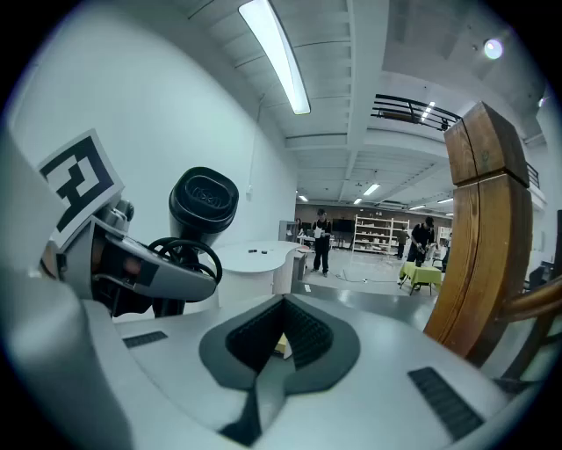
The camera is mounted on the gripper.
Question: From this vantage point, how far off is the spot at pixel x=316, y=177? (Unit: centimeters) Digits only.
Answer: 414.6

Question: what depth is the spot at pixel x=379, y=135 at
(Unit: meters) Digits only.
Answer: 1.600

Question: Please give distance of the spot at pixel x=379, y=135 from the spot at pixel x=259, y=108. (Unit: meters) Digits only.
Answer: 1.889

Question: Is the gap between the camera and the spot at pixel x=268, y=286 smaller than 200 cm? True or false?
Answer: true

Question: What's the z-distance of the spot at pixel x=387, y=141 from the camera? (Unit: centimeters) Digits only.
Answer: 156.0

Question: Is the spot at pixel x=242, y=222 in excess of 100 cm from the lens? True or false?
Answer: true

